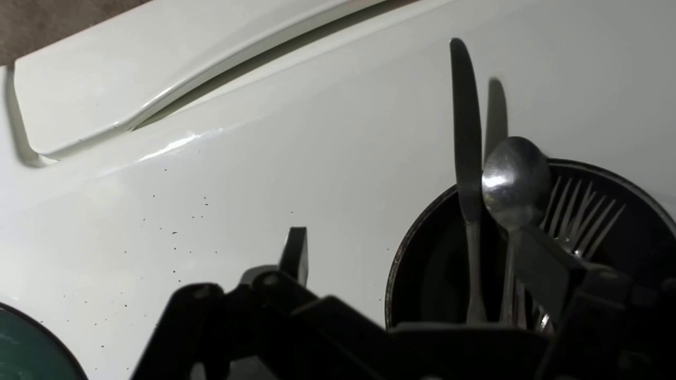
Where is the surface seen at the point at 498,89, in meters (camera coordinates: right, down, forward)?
(0.112, -0.072, 0.275)

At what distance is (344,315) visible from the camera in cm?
9.1

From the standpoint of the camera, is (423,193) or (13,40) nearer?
(423,193)

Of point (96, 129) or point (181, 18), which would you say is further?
point (181, 18)

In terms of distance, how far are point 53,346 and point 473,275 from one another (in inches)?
12.80

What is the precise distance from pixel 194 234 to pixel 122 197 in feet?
0.20

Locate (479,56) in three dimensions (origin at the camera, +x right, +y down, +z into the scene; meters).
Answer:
(0.099, -0.096, 0.276)

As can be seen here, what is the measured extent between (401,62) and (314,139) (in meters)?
0.08

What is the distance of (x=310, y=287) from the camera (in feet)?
0.97

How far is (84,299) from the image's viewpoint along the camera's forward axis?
1.000 ft

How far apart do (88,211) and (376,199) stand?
8.72 inches

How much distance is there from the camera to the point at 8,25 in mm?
1265

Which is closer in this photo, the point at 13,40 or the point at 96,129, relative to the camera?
the point at 96,129

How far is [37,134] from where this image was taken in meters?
0.32

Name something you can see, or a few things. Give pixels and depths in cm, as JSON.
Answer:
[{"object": "silver knife", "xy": [467, 132], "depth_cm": 24.6}, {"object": "spoon", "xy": [514, 176], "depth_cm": 24.4}, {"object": "pan", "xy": [433, 264], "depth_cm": 28.1}]

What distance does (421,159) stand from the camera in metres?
0.28

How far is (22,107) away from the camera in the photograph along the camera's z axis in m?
0.34

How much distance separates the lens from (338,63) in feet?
0.93
